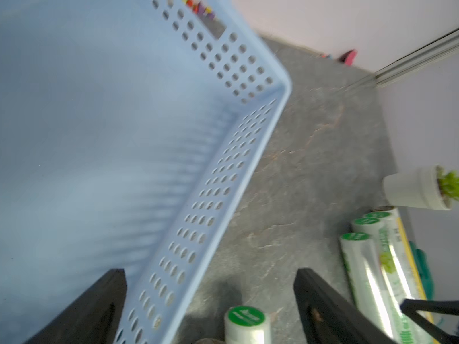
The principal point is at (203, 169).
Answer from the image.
(1) From the gripper's fingertips, what is the position of the roll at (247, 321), in inches? Axes: x right, y down, z forward.
Solution: (1.7, 3.8, 4.1)
